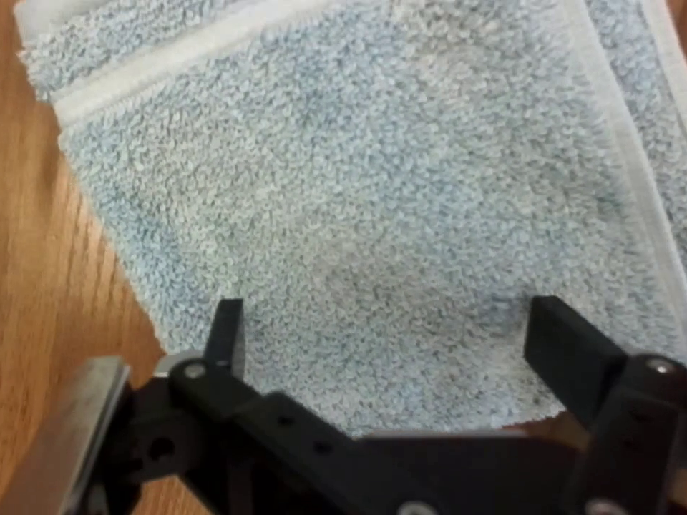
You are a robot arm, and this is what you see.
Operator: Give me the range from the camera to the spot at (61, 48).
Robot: 16.2 cm
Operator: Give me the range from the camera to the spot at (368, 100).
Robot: 16.7 cm
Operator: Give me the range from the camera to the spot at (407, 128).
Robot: 16.9 cm
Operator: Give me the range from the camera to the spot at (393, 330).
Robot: 18.5 cm
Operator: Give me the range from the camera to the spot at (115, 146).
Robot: 17.0 cm
